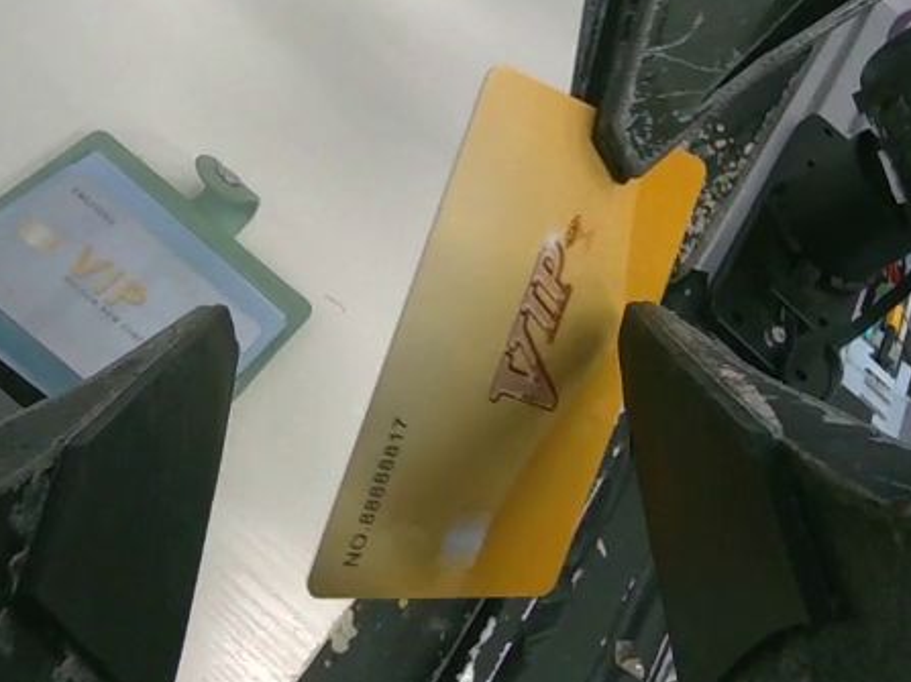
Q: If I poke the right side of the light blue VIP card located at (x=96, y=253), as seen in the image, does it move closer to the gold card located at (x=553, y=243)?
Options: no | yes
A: no
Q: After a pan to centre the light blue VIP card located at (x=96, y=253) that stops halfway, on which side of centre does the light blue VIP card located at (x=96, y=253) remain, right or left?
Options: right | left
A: left
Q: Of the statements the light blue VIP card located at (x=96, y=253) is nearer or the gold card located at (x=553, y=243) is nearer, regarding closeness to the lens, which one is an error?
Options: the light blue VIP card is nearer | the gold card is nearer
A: the light blue VIP card is nearer
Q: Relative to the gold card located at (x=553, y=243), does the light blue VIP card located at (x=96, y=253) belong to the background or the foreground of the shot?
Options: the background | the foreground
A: the background
